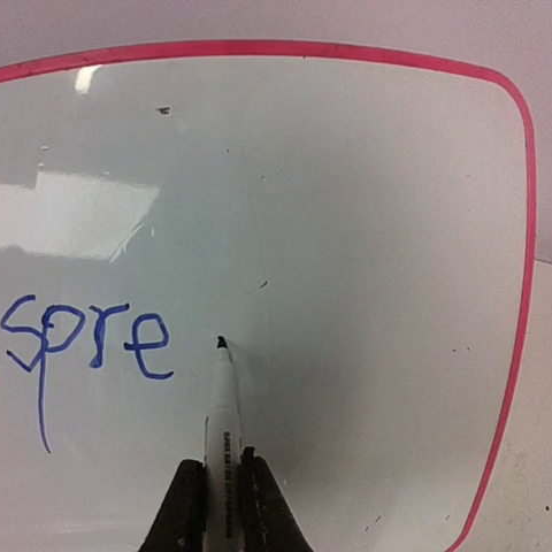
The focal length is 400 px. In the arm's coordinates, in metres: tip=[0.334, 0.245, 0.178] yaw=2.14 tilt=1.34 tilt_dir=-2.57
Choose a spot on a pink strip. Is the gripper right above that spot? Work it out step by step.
Pink strip: at (143, 52)
Spot straight below the gripper: (228, 475)
Offset right in the image: about -0.027 m
Offset up in the image: about 0.101 m
Image right, in the arm's axes = (cos(yaw), sin(yaw)) = (cos(2.14), sin(2.14)) = (-0.539, 0.842)
Image up, in the arm's axes = (-sin(yaw), cos(yaw)) = (-0.842, -0.539)
Move = offset right * image right + offset up * image up = -0.027 * (-0.539, 0.842) + 0.101 * (-0.842, -0.539) = (-0.070, -0.077) m
Target = tip + move = (0.334, 0.245) + (-0.070, -0.077) = (0.264, 0.168) m
Length of the move = sqrt((-0.070)^2 + (-0.077)^2) = 0.104 m
Lined up (within 0.02 m)? 0.104 >= 0.02, so no
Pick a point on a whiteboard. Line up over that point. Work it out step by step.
Whiteboard: at (89, 215)
Spot straight below the gripper: (228, 475)
Offset right in the image: about -0.045 m
Offset up in the image: about 0.073 m
Image right, in the arm's axes = (cos(yaw), sin(yaw)) = (cos(2.14), sin(2.14)) = (-0.539, 0.842)
Image up, in the arm's axes = (-sin(yaw), cos(yaw)) = (-0.842, -0.539)
Move = offset right * image right + offset up * image up = -0.045 * (-0.539, 0.842) + 0.073 * (-0.842, -0.539) = (-0.037, -0.077) m
Target = tip + move = (0.334, 0.245) + (-0.037, -0.077) = (0.297, 0.168) m
Length of the move = sqrt((-0.037)^2 + (-0.077)^2) = 0.085 m
Lined up before moving (within 0.02 m)? 0.085 >= 0.02, so no
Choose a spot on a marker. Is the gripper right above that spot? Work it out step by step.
Marker: at (224, 535)
Spot straight below the gripper: (228, 475)
Offset right in the image: about 0.000 m
Offset up in the image: about -0.019 m
Image right, in the arm's axes = (cos(yaw), sin(yaw)) = (cos(2.14), sin(2.14)) = (-0.539, 0.842)
Image up, in the arm's axes = (-sin(yaw), cos(yaw)) = (-0.842, -0.539)
Move = offset right * image right + offset up * image up = 0.000 * (-0.539, 0.842) + (-0.019) * (-0.842, -0.539) = (0.016, 0.010) m
Target = tip + move = (0.334, 0.245) + (0.016, 0.010) = (0.350, 0.255) m
Length of the move = sqrt(0.016^2 + 0.010^2) = 0.019 m
Lined up (within 0.02 m)? 0.019 < 0.02, so yes
